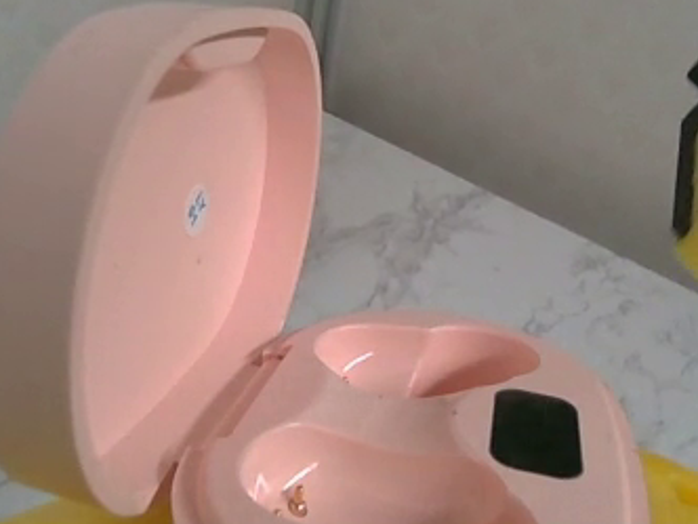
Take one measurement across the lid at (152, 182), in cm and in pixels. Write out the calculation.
Physical size ≈ 3.8 cm
Edge pixels: (74, 496), (197, 4)
Size in the image = √((197 - 74)² + (496 - 4)²) = 507 px
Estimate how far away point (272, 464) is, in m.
0.07
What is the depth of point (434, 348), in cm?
9.9
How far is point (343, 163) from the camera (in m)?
0.77
